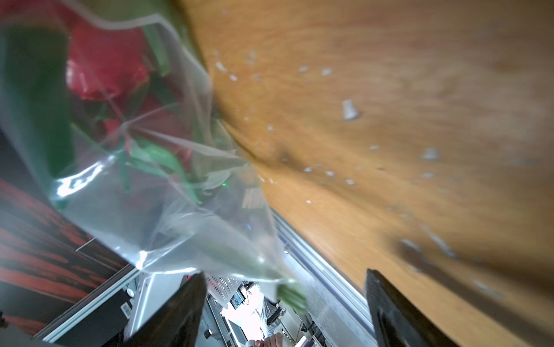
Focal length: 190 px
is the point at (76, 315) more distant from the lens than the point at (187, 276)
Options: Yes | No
Yes
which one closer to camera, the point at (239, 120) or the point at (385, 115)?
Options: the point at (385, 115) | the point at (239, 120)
the point at (385, 115)
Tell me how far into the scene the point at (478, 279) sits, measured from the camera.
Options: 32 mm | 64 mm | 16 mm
64 mm
